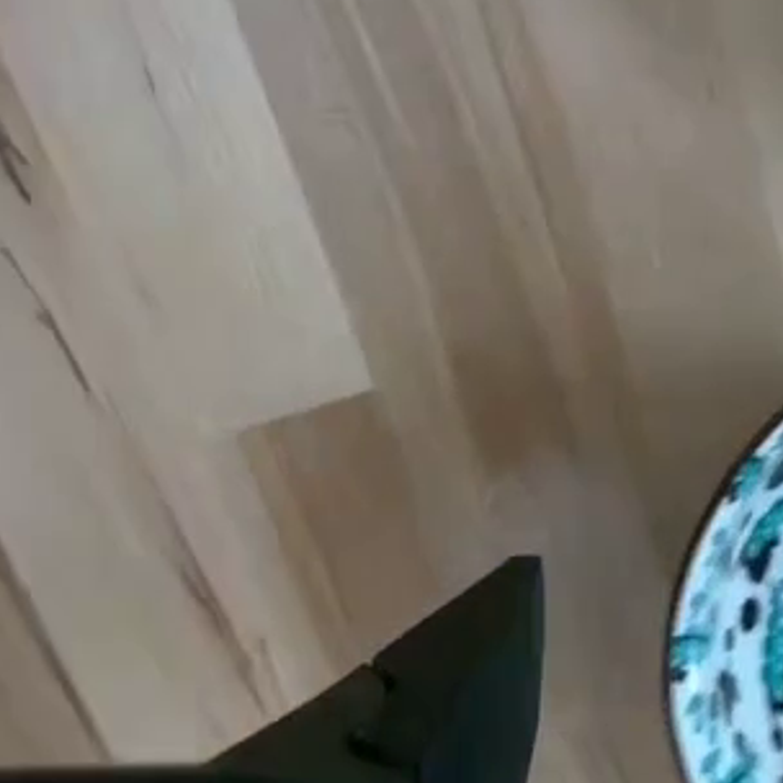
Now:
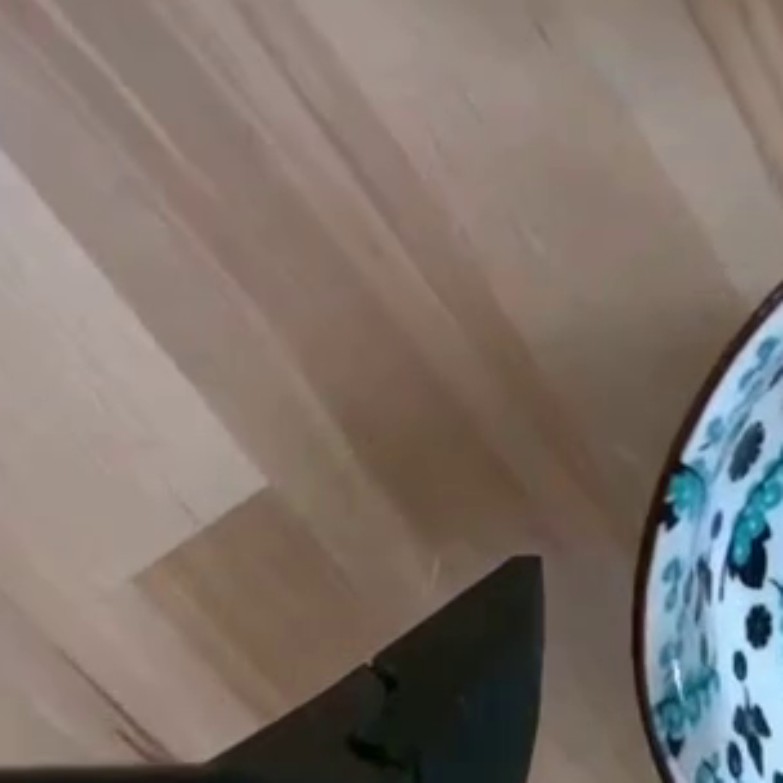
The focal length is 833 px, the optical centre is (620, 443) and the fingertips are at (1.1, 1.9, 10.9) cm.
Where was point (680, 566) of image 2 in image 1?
[723, 537]
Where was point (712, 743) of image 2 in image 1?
[702, 685]
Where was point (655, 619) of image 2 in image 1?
[699, 562]
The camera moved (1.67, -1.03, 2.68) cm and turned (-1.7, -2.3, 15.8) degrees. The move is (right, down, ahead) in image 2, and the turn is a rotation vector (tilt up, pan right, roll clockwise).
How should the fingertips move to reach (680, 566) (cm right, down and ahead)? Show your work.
Same point in image 1: (723, 537)
Lens distortion: small
With the camera's turn undone = (723, 537) rotated by (1.7, 2.3, -15.8) degrees = (775, 477)
Shift in x = 775 - 680 = 95 px
Pixels from centre = 775 - 620 = 155 px
Depth = (focal length * move right - pixels from centre * move ahead) / shift = (833 * 1.67 - 155 * 2.68) / 95 = (1391.11 - 415.4) / 95 = 975.71 / 95 = 10.3 cm
Right of the camera = (x - centre x) * depth / focal length = (680 - 620) * 10.3 / 833 = 0.7 cm
Down from the camera = (y - centre y) * depth / focal length = (566 - 443) * 10.3 / 833 = 1.5 cm
From the fingertips = (right, down, depth) - fingertips = (0.7, 1.5, 10.3) - (1.1, 1.9, 10.9) = (-0.4, -0.4, -0.6) cm
Would closing now pinch that exact spot? yes
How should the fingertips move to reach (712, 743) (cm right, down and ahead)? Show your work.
Same point in image 1: (702, 685)
Lens distortion: small
With the camera's turn undone = (702, 685) rotated by (1.7, 2.3, -15.8) degrees = (794, 624)
Shift in y = 624 - 743 = -119 px
Pixels from centre = 624 - 443 = 181 px
Depth = (focal length * move down - pixels from centre * move ahead) / shift = (833 * (-1.03) - 181 * 2.68) / (-119) = (-857.99 - 485.08) / (-119) = -1343.07 / (-119) = 11.3 cm
Right of the camera = (x - centre x) * depth / focal length = (712 - 620) * 11.3 / 833 = 1.2 cm
Down from the camera = (y - centre y) * depth / focal length = (743 - 443) * 11.3 / 833 = 4.1 cm
From the fingertips = (right, down, depth) - fingertips = (1.2, 4.1, 11.3) - (1.1, 1.9, 10.9) = (0.1, 2.2, 0.4) cm
Would closing now pinch that exact spot? no
